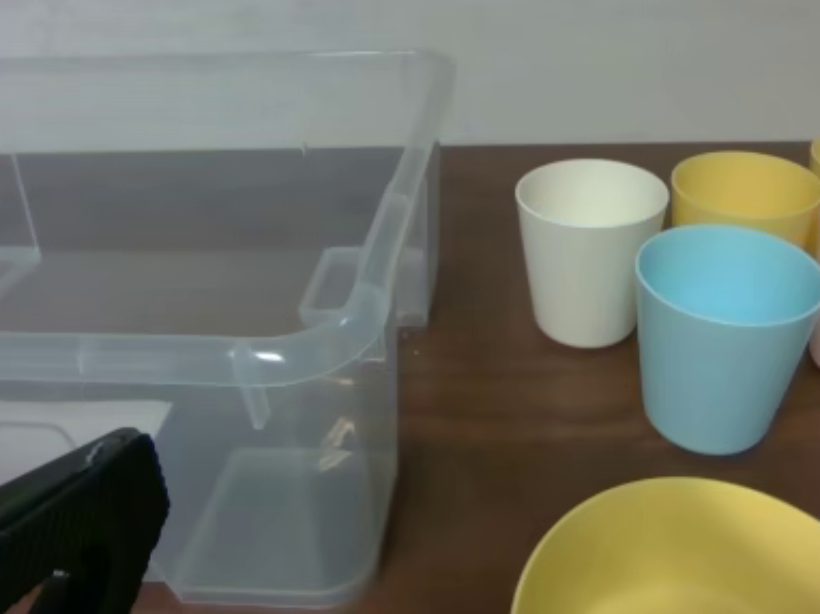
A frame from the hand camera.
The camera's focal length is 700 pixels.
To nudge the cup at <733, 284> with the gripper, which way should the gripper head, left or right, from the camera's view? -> right
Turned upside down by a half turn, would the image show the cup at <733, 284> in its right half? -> no
